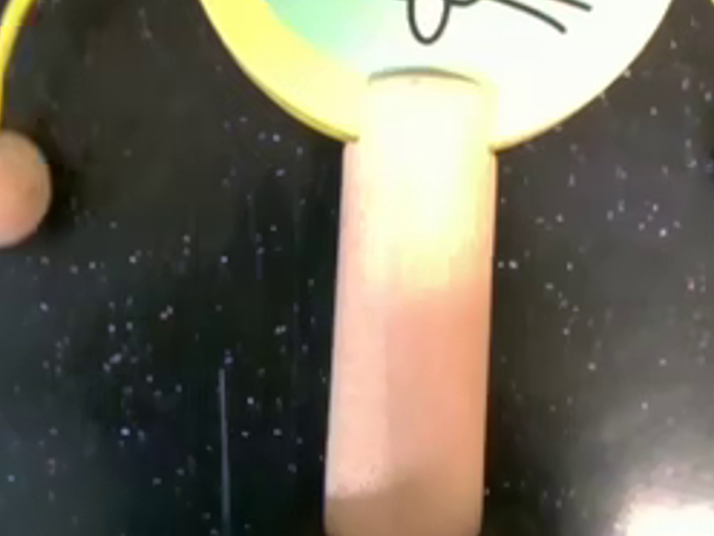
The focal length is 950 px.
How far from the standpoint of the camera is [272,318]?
0.100 meters

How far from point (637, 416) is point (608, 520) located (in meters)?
0.012

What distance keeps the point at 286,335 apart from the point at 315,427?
1.0cm

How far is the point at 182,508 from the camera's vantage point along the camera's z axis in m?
0.101

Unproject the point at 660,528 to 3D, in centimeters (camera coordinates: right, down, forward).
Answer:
(3.3, 2.8, 10.1)

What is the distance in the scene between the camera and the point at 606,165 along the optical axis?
0.100 meters

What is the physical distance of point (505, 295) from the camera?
0.329 feet

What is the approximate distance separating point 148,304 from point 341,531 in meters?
0.033

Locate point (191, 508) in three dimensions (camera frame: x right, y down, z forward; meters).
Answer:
(-0.017, 0.025, 0.101)

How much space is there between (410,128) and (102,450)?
0.159ft

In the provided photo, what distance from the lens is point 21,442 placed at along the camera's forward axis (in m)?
0.102

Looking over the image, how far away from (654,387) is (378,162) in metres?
0.042

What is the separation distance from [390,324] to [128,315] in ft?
0.105

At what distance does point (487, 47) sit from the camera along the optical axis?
0.082 metres

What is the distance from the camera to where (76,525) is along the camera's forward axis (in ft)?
0.333

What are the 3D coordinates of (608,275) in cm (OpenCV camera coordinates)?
(2.7, 0.1, 10.1)

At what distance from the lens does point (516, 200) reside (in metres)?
0.100

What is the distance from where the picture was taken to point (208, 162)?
10.0cm
